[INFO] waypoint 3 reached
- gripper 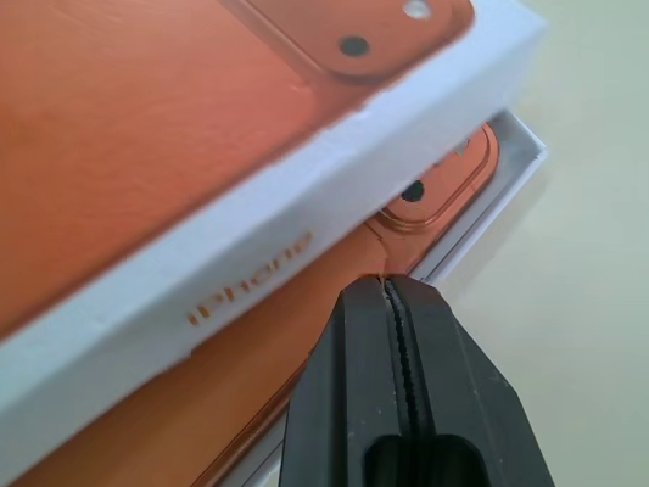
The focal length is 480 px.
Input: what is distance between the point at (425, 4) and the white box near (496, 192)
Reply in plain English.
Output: The distance of the point at (425, 4) from the white box near (496, 192) is about 61 mm.
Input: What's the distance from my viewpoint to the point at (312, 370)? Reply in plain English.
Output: Relative to the camera, the point at (312, 370) sits at a depth of 67 mm.
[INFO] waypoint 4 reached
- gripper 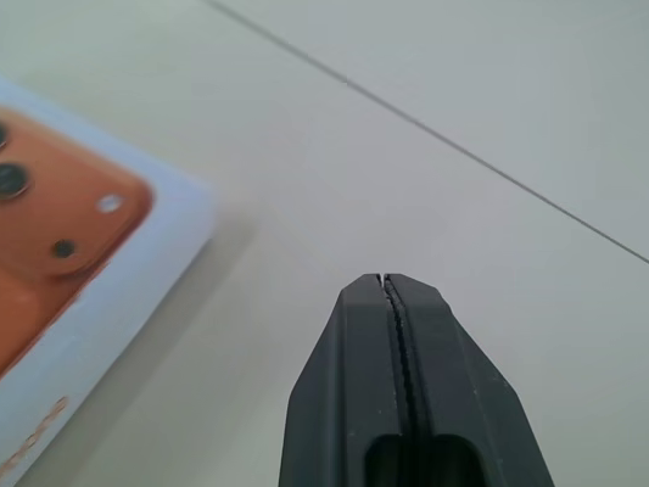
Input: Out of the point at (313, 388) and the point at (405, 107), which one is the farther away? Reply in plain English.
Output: Of the pair the point at (313, 388) and the point at (405, 107), the one farther out is the point at (405, 107).
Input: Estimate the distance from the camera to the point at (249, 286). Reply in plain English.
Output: The depth at the point at (249, 286) is 179 mm.
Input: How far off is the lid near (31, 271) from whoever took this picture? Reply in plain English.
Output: The distance from the camera to the lid near (31, 271) comes out to 134 mm.
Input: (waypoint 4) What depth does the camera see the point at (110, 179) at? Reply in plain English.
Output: The camera sees the point at (110, 179) at a depth of 153 mm.
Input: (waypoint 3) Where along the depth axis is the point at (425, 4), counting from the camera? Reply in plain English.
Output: The depth of the point at (425, 4) is 101 mm.
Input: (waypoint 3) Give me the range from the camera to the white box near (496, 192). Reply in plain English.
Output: The white box near (496, 192) is at a depth of 141 mm.
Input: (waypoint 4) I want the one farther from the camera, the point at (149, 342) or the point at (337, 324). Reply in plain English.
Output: Comparing the point at (149, 342) with the point at (337, 324), the object at greater depth is the point at (149, 342).
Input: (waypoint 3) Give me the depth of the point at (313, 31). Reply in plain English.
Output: Looking through the camera, the point at (313, 31) is about 98 mm away.
